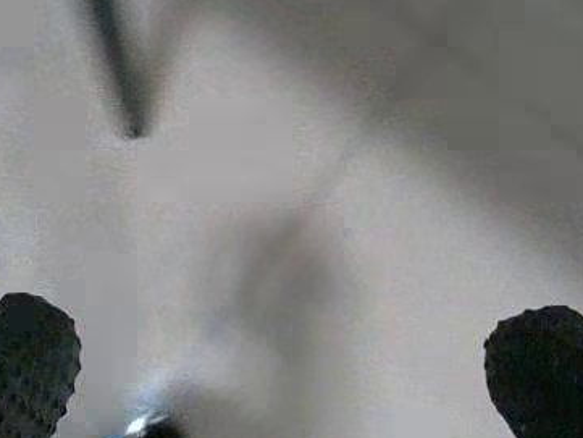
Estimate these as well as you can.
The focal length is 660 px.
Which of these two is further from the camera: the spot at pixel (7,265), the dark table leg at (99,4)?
the spot at pixel (7,265)
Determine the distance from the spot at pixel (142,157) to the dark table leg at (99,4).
about 22.8 centimeters
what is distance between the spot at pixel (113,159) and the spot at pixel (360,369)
about 31.2 centimeters
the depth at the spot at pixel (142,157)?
about 64.2 centimeters
